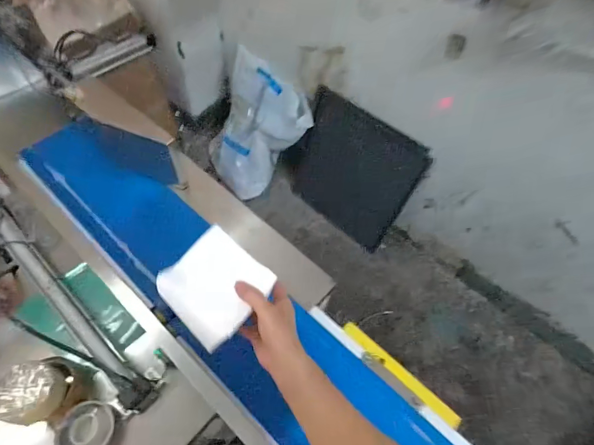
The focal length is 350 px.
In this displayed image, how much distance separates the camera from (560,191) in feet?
3.251

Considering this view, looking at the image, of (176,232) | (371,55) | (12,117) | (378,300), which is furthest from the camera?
(378,300)

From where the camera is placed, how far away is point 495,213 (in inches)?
47.89

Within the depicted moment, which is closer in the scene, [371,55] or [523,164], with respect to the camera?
[523,164]

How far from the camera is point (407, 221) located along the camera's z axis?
1487 mm

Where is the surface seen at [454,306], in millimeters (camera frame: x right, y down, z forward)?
(657, 352, 1464)

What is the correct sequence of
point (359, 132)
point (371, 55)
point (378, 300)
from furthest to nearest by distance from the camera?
point (378, 300), point (359, 132), point (371, 55)

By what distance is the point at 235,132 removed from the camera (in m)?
1.597

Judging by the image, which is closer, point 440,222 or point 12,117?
point 12,117

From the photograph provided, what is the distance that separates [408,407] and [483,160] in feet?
2.951

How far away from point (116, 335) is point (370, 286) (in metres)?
1.214

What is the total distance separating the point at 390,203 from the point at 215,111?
1.022 meters

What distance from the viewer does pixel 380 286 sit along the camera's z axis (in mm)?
1612

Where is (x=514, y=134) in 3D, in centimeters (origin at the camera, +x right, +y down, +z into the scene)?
(66.3, -26.8, 107.0)

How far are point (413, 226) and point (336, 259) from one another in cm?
39.8

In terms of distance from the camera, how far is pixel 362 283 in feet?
5.409

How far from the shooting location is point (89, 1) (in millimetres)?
1499

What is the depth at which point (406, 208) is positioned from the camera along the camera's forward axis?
146.4 centimetres

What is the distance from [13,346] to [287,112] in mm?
1211

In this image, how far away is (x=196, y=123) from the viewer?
1845 mm

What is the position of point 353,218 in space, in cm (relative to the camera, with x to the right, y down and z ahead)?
(25.8, -2.0, 161.2)

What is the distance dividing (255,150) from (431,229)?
2.761 ft

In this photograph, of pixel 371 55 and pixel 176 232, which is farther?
pixel 371 55
